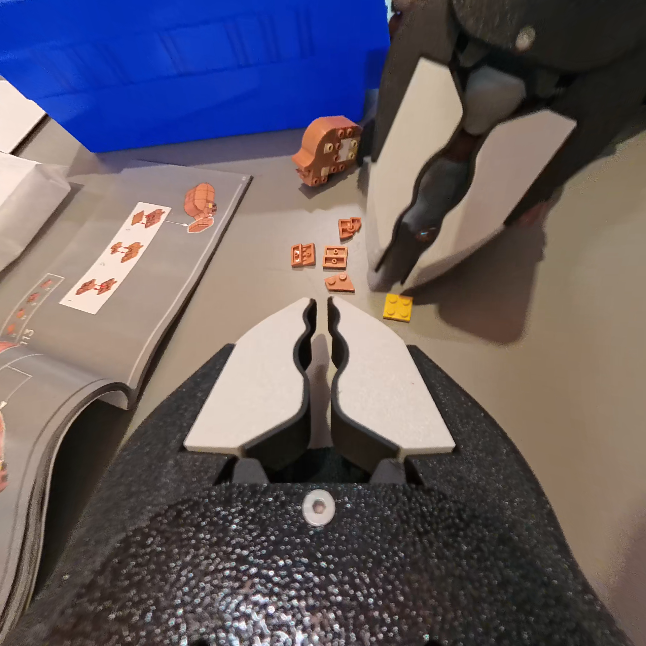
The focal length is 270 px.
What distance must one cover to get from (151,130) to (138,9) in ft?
0.296

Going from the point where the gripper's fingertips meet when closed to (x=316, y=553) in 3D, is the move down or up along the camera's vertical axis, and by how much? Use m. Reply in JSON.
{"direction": "down", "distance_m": 0.048}

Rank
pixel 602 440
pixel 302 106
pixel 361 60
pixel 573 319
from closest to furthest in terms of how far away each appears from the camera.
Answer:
1. pixel 602 440
2. pixel 573 319
3. pixel 361 60
4. pixel 302 106

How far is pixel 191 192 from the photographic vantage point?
22.9cm

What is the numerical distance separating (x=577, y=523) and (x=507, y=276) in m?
0.129

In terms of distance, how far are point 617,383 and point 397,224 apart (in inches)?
5.56

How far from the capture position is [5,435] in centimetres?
13.2

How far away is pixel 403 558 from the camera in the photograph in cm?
4.3

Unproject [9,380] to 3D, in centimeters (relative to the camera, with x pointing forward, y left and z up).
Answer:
(14.3, 16.6, -3.0)

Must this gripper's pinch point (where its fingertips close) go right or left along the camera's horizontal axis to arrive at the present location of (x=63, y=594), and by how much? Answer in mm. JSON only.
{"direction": "left", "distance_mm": 40}

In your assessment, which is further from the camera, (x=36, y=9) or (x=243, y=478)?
(x=36, y=9)

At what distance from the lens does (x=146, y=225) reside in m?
0.221

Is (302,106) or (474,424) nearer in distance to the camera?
(474,424)

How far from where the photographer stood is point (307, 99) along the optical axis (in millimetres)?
219

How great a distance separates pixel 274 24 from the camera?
17.3 cm

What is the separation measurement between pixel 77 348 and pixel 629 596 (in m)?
0.313

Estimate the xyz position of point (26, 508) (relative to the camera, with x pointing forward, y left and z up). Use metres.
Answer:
(0.126, 0.138, -0.086)

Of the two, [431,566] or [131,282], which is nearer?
[431,566]

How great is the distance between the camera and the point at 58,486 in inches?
6.13

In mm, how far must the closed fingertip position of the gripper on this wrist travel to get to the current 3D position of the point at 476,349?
94

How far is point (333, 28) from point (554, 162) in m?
0.166

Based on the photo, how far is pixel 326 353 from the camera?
0.166m

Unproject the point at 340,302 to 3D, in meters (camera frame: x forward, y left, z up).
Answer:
(0.119, -0.008, 0.009)

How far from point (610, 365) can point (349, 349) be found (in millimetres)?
154

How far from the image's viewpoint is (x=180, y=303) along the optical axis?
7.26 inches

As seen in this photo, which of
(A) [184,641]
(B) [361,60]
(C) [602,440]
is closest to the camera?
(A) [184,641]

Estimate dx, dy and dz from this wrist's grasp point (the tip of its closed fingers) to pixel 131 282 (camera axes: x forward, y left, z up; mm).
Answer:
(56, 140, 19)
